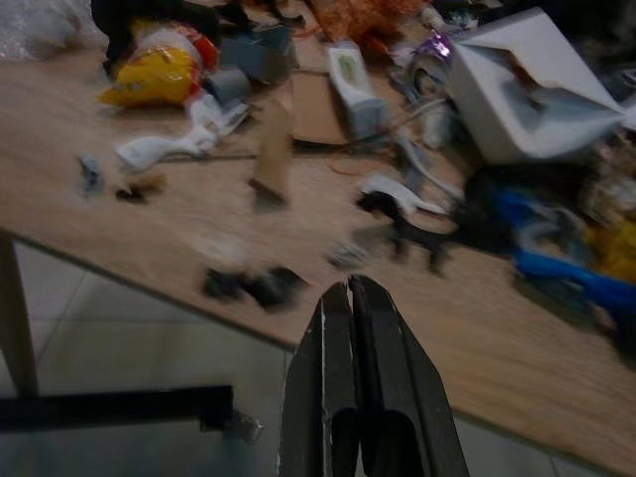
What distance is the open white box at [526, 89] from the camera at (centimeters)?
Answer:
The depth is 33.3 centimeters.
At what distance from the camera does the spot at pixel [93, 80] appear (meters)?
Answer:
Maybe 0.357 meters.
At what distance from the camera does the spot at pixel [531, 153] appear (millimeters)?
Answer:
It's roughly 312 millimeters from the lens.
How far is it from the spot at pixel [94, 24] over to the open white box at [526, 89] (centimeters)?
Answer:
Roughly 39.6 centimeters.
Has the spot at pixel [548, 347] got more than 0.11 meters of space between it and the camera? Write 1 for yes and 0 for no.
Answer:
1
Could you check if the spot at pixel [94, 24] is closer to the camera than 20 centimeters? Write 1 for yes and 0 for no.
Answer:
0
